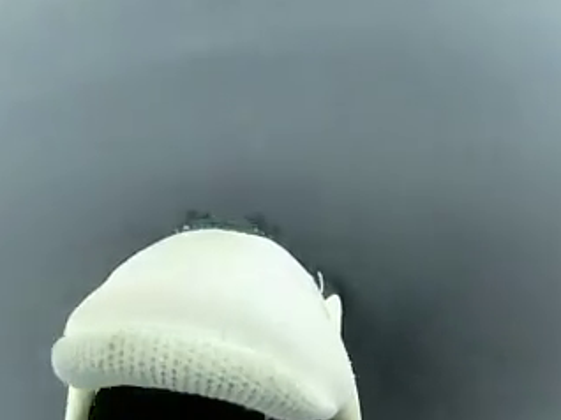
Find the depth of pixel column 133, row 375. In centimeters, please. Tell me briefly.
The camera is 5.9 centimeters from pixel column 133, row 375.
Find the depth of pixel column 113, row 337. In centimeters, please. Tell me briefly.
The camera is 6.0 centimeters from pixel column 113, row 337.
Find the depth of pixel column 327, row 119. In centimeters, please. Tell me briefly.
The camera is 18.2 centimeters from pixel column 327, row 119.
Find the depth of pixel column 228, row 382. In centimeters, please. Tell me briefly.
The camera is 6.2 centimeters from pixel column 228, row 382.
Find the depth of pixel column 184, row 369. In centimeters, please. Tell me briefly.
The camera is 6.0 centimeters from pixel column 184, row 369.
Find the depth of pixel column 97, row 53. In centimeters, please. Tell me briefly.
The camera is 19.0 centimeters from pixel column 97, row 53.
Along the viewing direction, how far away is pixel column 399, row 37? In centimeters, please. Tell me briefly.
Roughly 19.6 centimeters from the viewpoint.
